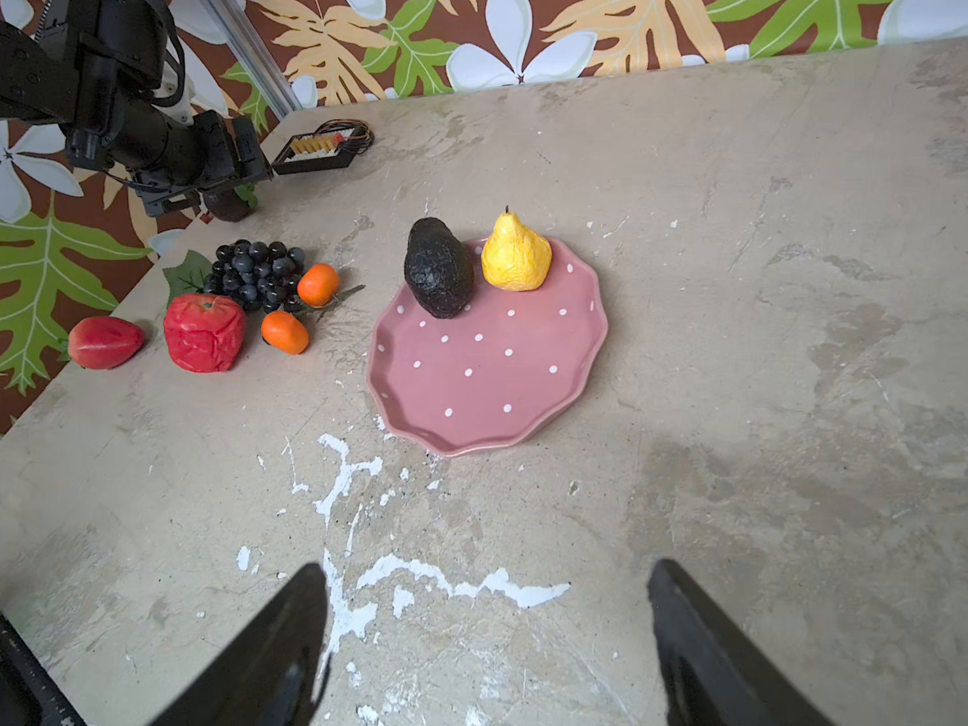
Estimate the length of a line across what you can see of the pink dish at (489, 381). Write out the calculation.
Physical span ≈ 19.0 cm
Edge pixels: (370, 392), (607, 317)
Span in the image = √((607 − 370)² + (392 − 317)²) = 249 px
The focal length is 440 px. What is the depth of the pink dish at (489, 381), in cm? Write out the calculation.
Distance = focal length × physical span ÷ span in the image = 440 × 19.0 ÷ 249 = 33.6 cm
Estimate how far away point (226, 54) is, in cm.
74.2
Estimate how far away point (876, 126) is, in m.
0.359
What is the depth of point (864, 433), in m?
0.247
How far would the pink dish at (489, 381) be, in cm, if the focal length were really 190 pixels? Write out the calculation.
Distance = focal length × physical span ÷ span in the image = 190 × 19.0 ÷ 249 = 14.5 cm
